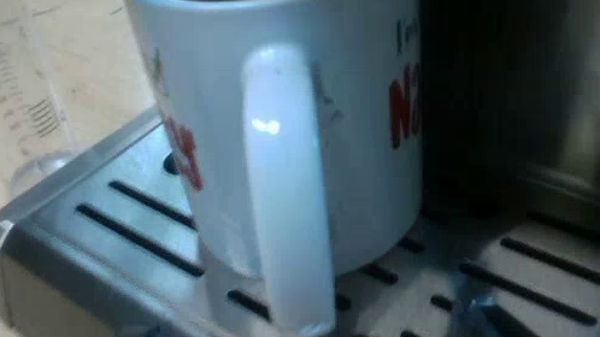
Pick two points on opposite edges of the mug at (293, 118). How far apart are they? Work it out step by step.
Actual span: about 7.5 cm
Endpoints: (164, 121), (420, 116)
Span in the image = sqrt((420 - 164)^2 + (121 - 116)^2) = 256 px
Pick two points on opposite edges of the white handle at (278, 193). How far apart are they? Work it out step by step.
Actual span: about 1.6 cm
Endpoints: (252, 196), (323, 189)
Span in the image = sqrt((323 - 252)^2 + (196 - 189)^2) = 71 px
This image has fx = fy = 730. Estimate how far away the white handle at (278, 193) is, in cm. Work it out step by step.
Distance from the camera = focal length * actual span / span in the image = 730 * 1.6 / 71 = 16.5 cm
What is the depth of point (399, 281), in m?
0.23
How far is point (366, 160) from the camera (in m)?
0.21
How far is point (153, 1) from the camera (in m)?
0.17
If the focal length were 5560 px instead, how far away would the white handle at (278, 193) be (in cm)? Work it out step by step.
Distance from the camera = focal length * actual span / span in the image = 5560 * 1.6 / 71 = 125.3 cm
